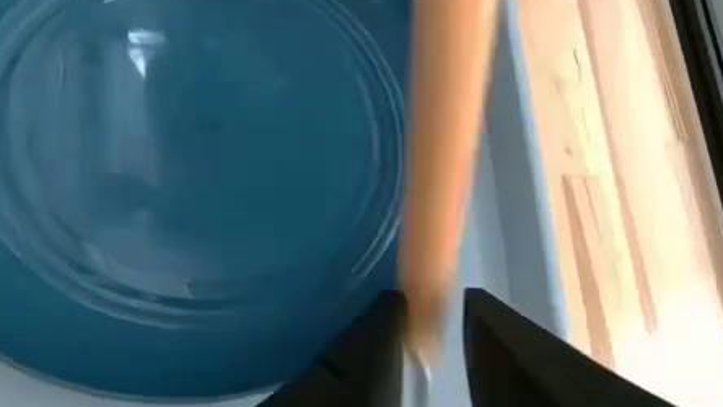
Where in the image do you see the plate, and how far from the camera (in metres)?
[135,153], 0.234 metres

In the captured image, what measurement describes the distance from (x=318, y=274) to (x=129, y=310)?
0.261 ft

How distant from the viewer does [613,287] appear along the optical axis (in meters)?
0.309

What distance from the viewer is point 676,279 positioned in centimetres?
32.7

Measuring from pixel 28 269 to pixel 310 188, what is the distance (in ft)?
0.388

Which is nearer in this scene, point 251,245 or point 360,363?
point 360,363

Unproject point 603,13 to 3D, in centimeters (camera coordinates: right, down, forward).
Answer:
(17.4, -13.6, 37.2)

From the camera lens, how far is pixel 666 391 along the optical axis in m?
0.300

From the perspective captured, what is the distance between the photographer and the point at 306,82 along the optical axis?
263 millimetres

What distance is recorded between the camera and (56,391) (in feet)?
0.681

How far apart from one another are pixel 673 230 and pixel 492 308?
0.308 m

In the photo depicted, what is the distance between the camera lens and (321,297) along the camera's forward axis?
9.39 inches

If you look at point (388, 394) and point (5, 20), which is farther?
point (5, 20)

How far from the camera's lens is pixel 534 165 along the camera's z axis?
0.925 ft

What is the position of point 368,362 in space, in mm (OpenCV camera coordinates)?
(1, 22, 71)

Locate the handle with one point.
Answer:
(446, 105)

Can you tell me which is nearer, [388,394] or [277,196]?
[388,394]

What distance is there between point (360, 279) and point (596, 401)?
0.187 m

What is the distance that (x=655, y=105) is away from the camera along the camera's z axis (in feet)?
1.196
